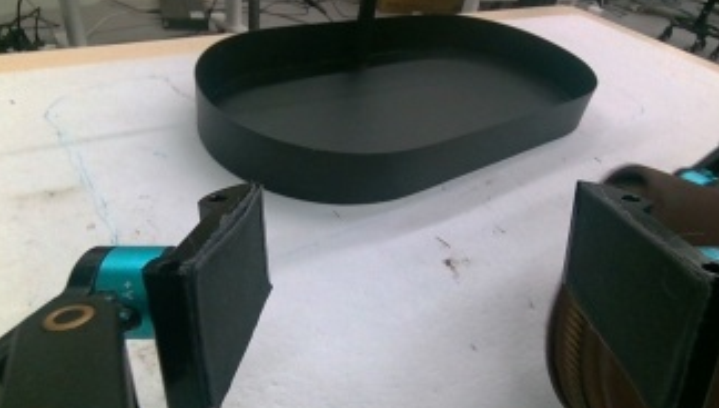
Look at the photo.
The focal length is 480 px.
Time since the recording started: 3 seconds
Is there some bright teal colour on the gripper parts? Yes, the gripper has bright teal parts.
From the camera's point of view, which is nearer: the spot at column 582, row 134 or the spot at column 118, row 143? The spot at column 118, row 143
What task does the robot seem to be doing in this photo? Possibly reaching toward a container
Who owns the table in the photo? Can't tell from the photo
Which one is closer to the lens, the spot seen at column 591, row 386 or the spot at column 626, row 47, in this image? The spot seen at column 591, row 386
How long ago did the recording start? 3 seconds ago
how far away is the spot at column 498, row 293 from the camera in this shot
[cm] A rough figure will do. Around 21 centimetres
